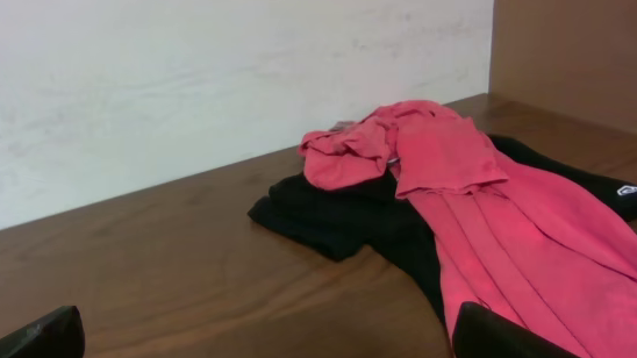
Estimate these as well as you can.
lateral correction for the black garment located at column 352, row 216 = right
the coral cloth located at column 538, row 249 distance (gripper tips) = 11.9 inches
jaw tips to the black garment located at column 352, row 216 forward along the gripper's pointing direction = 11.2 inches
